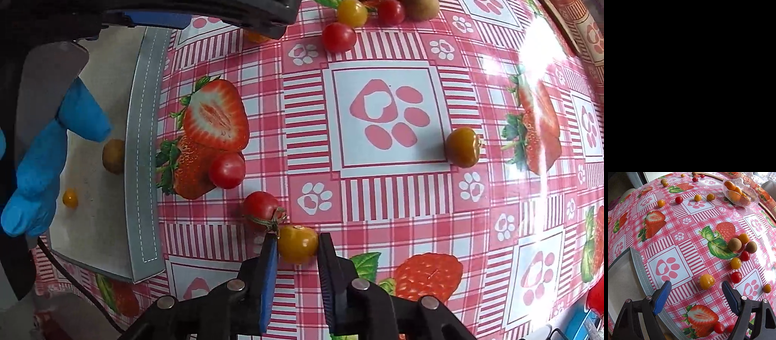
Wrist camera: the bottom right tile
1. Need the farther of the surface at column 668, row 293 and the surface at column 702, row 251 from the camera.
surface at column 702, row 251
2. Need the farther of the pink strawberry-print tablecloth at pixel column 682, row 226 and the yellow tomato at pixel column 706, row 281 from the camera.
pink strawberry-print tablecloth
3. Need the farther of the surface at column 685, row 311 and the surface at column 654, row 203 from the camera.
surface at column 654, row 203
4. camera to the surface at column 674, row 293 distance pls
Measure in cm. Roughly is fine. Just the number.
13
